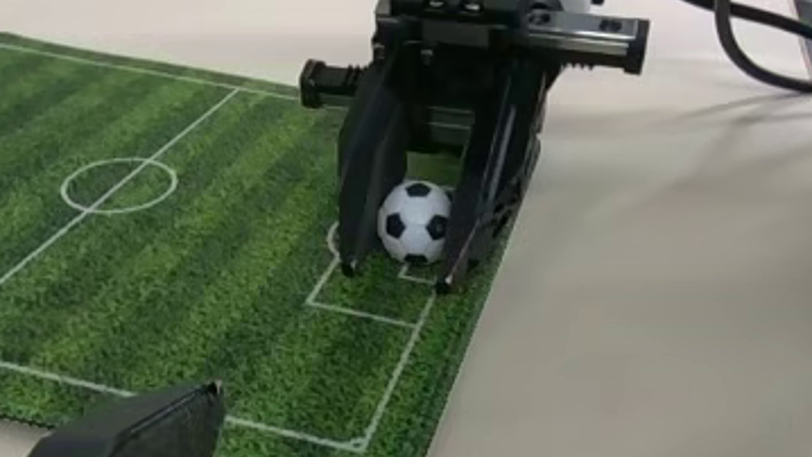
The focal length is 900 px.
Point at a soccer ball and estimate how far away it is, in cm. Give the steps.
Location: (415, 218)
Edges: (405, 262), (419, 182)
Span in the image = √((419 - 405)² + (262 - 182)²) = 81 px
True span ≈ 2.2 cm
Distance from the camera = focal length × true span / span in the image = 900 × 2.2 / 81 = 24.4 cm
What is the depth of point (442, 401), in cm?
20.2
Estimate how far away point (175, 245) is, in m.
0.241
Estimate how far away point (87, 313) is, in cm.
21.4
